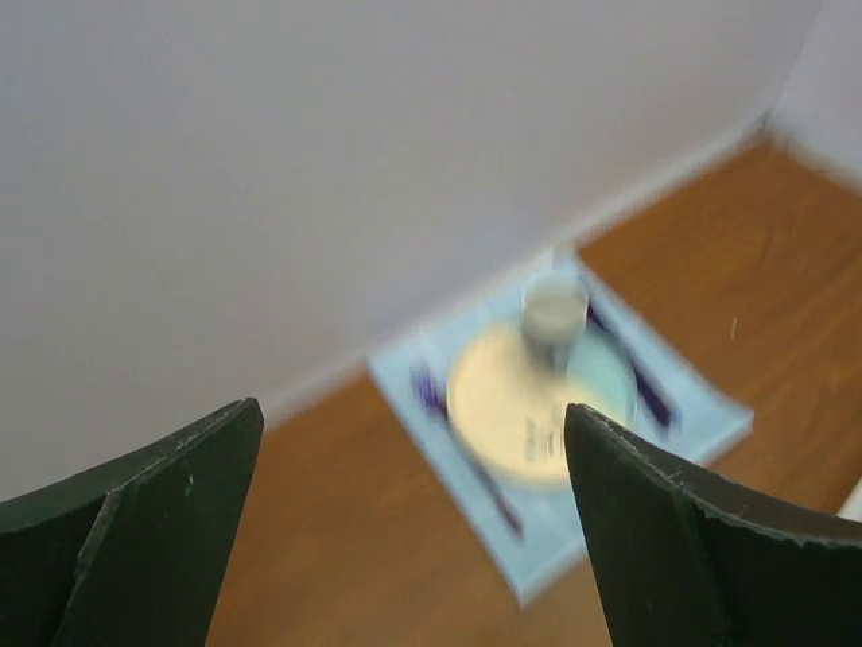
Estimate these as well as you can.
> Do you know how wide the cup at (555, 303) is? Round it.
I'd put it at 6 centimeters.
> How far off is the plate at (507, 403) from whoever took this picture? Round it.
It's 56 centimeters away.
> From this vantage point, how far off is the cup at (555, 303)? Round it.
About 54 centimeters.
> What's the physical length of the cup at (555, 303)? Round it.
My estimate is 10 centimeters.
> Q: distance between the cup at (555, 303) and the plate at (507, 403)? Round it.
I'd say 12 centimeters.
